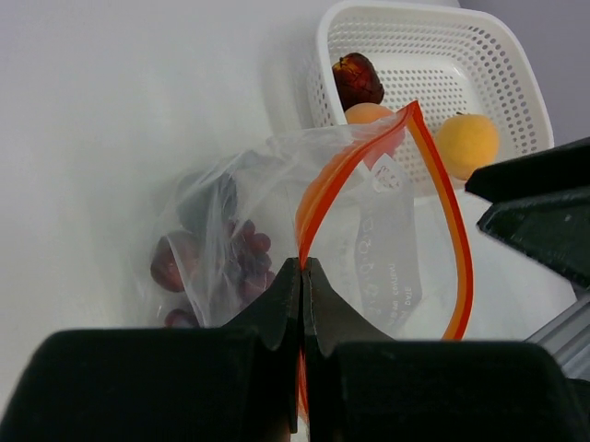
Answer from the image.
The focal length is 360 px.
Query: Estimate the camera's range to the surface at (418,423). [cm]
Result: around 2.9 centimetres
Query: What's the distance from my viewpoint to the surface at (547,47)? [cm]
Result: around 56.4 centimetres
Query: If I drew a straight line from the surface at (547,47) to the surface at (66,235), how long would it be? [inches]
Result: around 27.9 inches
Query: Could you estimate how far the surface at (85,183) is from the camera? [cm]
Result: around 32.5 centimetres
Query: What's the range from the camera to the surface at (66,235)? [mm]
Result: around 311 millimetres
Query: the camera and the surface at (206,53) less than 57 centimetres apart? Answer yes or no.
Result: yes
